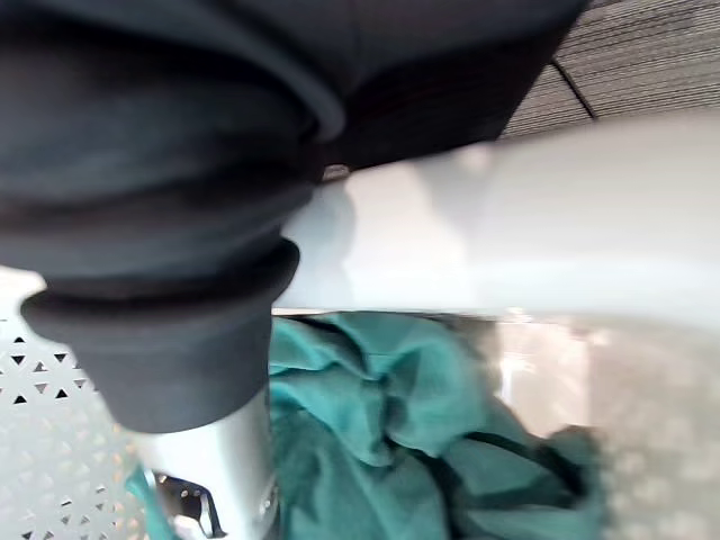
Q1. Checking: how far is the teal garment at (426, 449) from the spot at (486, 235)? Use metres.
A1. 0.102 metres.

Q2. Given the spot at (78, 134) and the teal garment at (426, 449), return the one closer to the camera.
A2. The spot at (78, 134).

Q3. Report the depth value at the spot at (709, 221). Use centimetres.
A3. 5.0 centimetres.

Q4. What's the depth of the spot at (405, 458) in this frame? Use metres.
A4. 0.136 metres.

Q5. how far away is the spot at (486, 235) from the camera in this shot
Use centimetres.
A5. 6.6 centimetres.

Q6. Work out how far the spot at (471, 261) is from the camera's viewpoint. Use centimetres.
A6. 7.0 centimetres.

